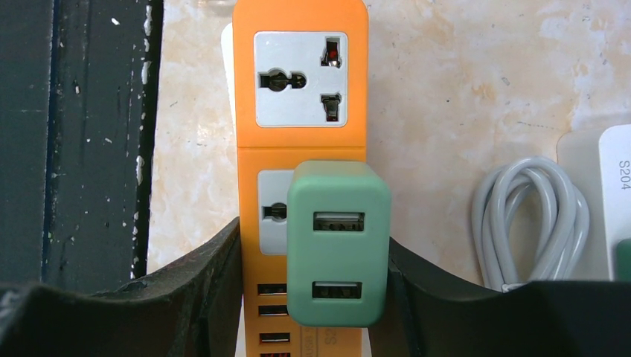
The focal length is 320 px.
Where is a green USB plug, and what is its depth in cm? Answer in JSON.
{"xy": [338, 242], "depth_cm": 8.6}
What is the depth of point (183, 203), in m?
0.210
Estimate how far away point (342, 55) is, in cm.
11.3
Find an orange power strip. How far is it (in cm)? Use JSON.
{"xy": [302, 82], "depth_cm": 11.6}
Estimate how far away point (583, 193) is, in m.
0.174
